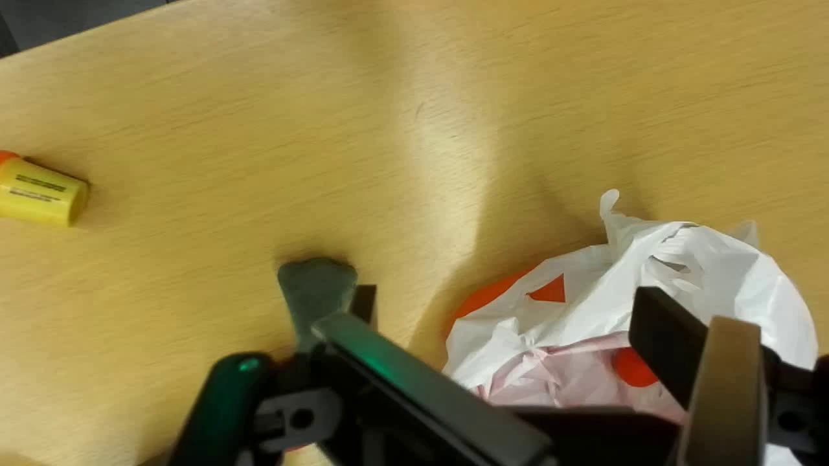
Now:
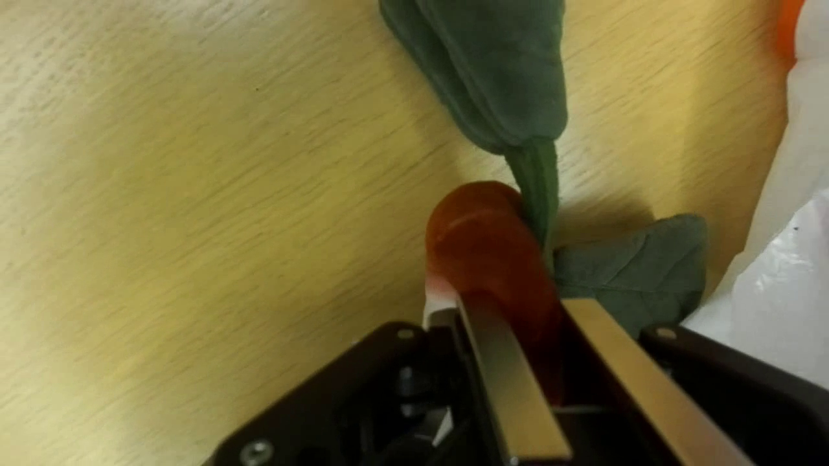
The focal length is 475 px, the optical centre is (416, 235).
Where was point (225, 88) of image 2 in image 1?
[197, 296]
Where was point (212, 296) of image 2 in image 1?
[161, 380]
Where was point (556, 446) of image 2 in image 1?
on the gripper
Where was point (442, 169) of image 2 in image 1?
[290, 349]
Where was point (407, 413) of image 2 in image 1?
on the gripper
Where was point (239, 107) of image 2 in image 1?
[201, 304]
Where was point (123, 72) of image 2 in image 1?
[150, 280]
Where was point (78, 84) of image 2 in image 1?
[127, 280]
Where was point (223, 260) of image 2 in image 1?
[172, 366]
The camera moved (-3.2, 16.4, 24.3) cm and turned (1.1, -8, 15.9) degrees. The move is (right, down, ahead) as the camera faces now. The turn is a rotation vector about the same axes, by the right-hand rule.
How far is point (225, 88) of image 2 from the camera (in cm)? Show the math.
Same point in image 1: (197, 296)
Lens distortion: small
Corrected for the turn = (197, 296) rotated by (-1.1, 8, -15.9) degrees = (296, 348)
Disparity in y = 348 - 88 = 260 px
Pixels from centre = 348 - 235 = 113 px
Depth = (focal length * move down - pixels from centre * move ahead) / disparity = (475 * 16.4 - 113 * 24.3) / 260 = (7790 - 2745.9) / 260 = 5044.1 / 260 = 19.4 cm
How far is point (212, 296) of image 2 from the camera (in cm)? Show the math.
Same point in image 1: (161, 380)
Lens distortion: small
Corrected for the turn = (161, 380) rotated by (-1.1, 8, -15.9) degrees = (286, 434)
Disparity in y = 434 - 296 = 138 px
Pixels from centre = 434 - 235 = 199 px
Depth = (focal length * move down - pixels from centre * move ahead) / disparity = (475 * 16.4 - 199 * 24.3) / 138 = (7790 - 4835.7) / 138 = 2954.3 / 138 = 21.4 cm
